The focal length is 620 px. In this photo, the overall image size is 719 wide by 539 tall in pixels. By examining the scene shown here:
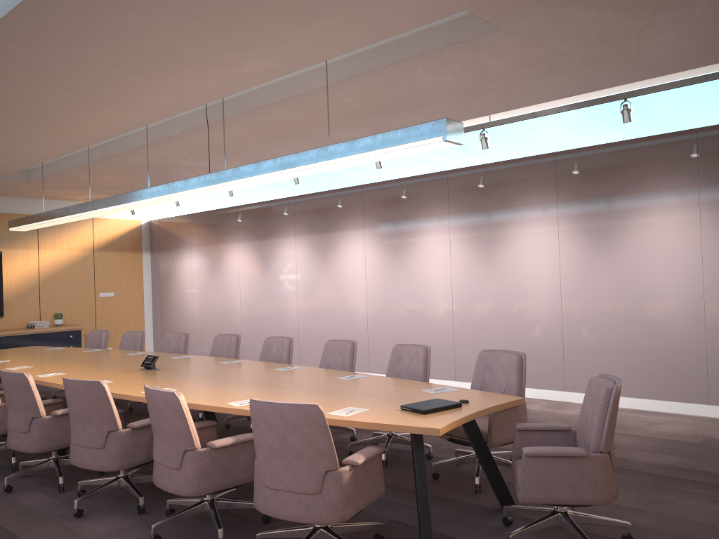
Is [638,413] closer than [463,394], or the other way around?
[463,394]

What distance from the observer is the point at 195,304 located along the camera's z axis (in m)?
12.6

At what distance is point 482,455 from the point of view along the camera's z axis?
4134mm

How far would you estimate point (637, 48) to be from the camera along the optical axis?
429 cm

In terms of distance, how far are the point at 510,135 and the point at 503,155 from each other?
27 cm

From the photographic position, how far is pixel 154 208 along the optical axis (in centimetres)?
1385

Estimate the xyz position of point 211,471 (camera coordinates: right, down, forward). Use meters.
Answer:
(-0.89, 1.21, 3.73)

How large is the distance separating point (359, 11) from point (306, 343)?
7530 mm

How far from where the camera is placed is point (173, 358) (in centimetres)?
705

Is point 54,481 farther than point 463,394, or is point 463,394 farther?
point 54,481

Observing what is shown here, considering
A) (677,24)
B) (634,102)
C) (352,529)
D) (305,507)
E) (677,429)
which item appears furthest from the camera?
(634,102)

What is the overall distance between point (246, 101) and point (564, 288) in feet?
14.4

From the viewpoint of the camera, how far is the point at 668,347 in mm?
6773

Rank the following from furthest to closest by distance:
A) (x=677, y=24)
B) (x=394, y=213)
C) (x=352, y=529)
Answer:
1. (x=394, y=213)
2. (x=677, y=24)
3. (x=352, y=529)

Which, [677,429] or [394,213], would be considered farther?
[394,213]

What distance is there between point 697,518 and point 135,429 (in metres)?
3.74

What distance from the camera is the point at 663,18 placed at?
3794mm

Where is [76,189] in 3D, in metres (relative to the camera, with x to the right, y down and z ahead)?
(-4.29, -1.22, 9.42)

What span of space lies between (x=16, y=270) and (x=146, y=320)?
9.34 ft

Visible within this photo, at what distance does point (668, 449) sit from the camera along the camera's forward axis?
540 cm

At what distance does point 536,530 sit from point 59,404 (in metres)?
4.13

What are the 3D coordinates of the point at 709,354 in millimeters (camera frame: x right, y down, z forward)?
(3661, 885, 6512)

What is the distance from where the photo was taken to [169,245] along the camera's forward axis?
13.2 meters
